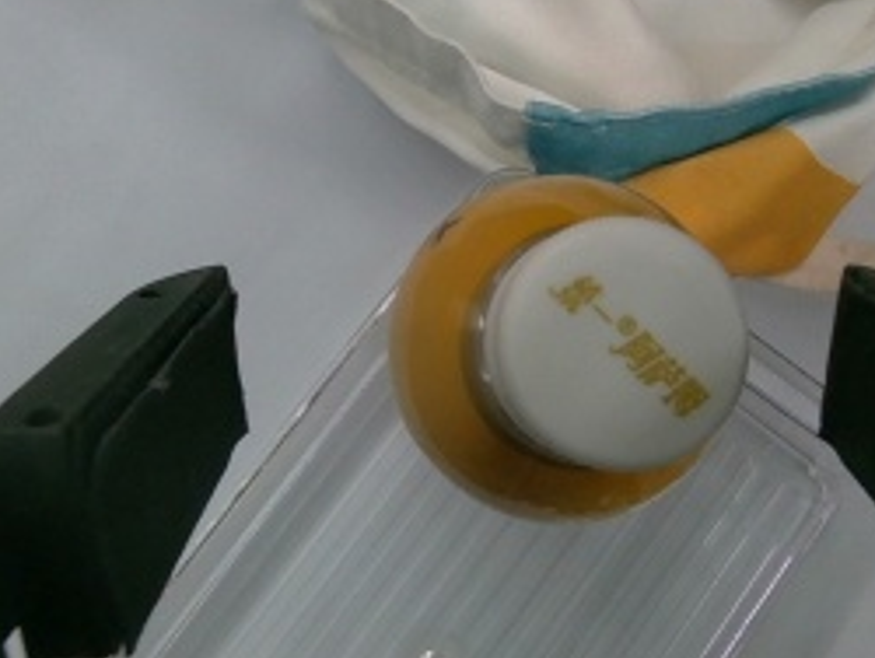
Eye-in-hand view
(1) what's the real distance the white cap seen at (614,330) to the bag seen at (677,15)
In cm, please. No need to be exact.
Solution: 22
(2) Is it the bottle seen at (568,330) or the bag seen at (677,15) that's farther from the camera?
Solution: bag
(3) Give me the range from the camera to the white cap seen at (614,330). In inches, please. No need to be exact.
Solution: 3
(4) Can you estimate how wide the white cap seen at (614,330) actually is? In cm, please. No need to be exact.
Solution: 3
